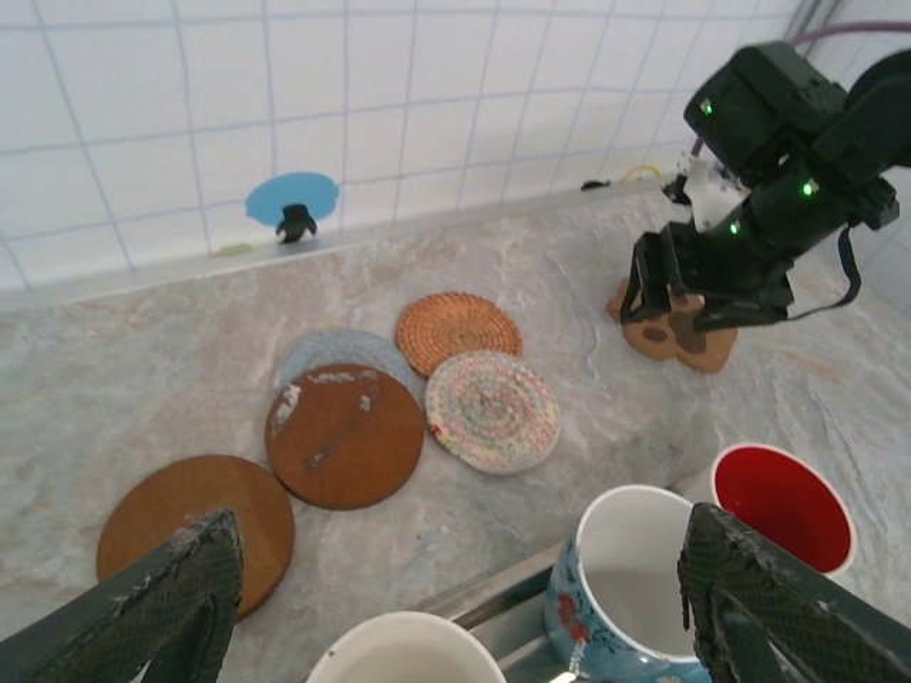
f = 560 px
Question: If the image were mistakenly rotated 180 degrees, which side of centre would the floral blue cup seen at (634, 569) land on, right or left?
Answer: left

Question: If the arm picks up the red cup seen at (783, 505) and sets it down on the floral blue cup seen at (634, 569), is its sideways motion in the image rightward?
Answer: no

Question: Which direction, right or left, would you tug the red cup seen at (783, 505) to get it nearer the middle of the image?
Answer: left

